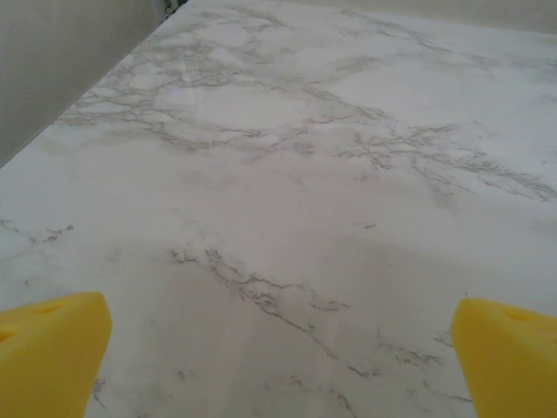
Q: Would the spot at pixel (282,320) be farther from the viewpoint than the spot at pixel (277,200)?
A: No
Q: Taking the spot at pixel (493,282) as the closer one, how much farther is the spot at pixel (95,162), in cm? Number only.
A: 5.7
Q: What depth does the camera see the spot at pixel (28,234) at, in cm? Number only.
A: 19.3
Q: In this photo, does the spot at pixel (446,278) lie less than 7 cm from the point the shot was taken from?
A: No
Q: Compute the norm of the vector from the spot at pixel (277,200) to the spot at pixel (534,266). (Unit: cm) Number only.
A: 14.3
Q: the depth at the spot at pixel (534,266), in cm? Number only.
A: 17.7
